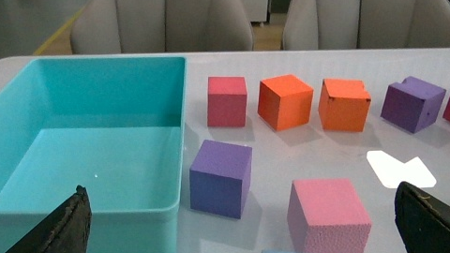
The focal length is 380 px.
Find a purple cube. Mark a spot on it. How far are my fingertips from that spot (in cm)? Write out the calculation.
Where the fingertips would meet: pixel (231, 186), depth ≈ 10.2 cm
Purple cube: pixel (414, 101), depth ≈ 54.1 cm
Forward = object depth - fingertip depth = 54.1 - 10.2 = 43.9 cm
Right of the fingertips ≈ 30.6 cm
Down from the fingertips ≈ -3.0 cm
Distance = √(forward² + right² + down²) = √(43.9² + 30.6² + (-3.0)²) = 53.6 cm
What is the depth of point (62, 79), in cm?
58.1
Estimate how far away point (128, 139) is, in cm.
55.6
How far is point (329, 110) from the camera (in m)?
0.549
